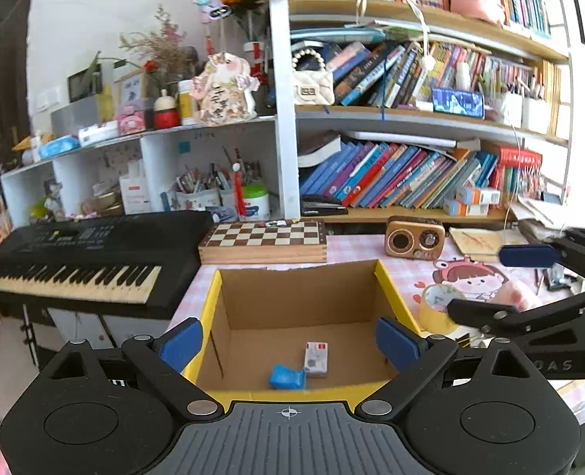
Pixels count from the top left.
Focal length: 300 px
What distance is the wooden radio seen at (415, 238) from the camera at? It's 24.3 in away.
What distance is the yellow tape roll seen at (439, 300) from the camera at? It's 18.8 in away.
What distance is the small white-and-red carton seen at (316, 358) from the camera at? It's 14.9 in away.
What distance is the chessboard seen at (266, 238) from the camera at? It's 26.2 in away.
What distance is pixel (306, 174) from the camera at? It's 32.1 in away.
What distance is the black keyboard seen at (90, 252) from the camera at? It's 25.4 in away.
